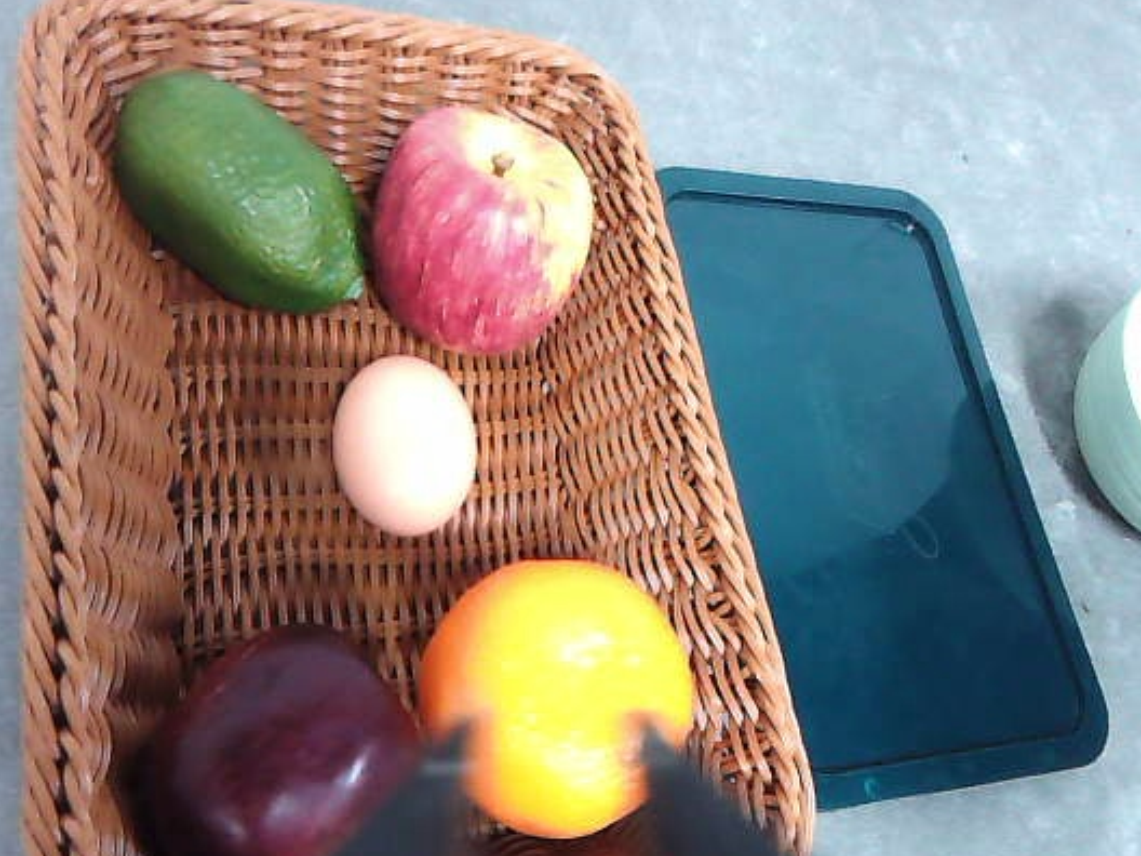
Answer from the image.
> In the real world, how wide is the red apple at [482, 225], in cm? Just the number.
6.8
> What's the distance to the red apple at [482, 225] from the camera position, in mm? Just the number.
294
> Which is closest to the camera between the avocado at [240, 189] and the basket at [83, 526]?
basket
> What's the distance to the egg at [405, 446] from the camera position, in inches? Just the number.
11.5
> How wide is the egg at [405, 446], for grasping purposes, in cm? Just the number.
4.3
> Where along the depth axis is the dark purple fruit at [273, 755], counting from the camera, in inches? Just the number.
8.9
